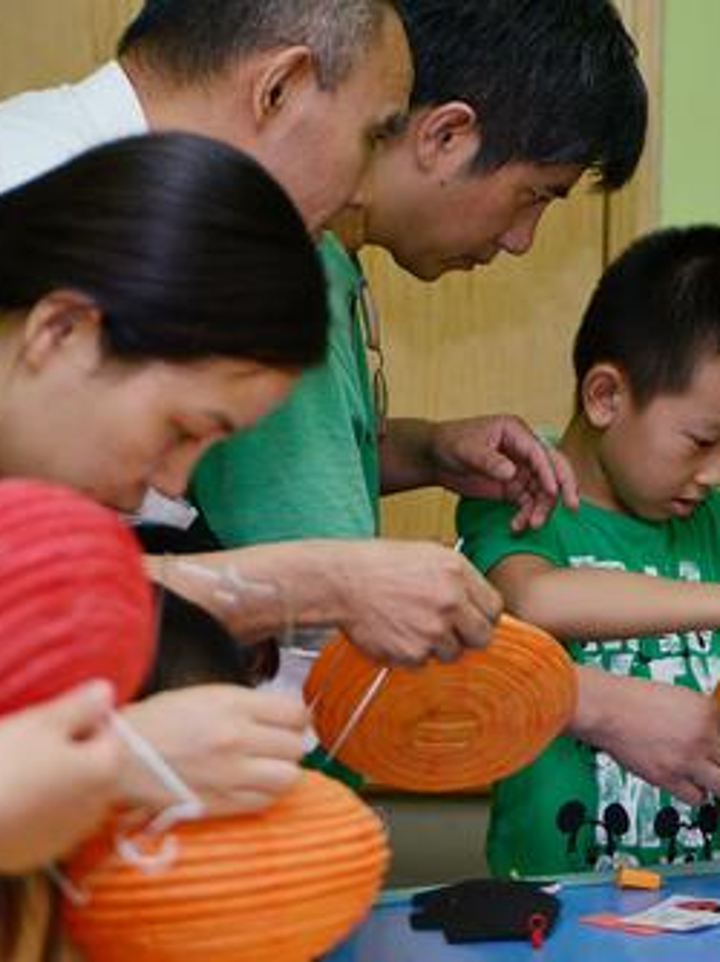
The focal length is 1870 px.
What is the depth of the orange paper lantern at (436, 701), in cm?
155.5
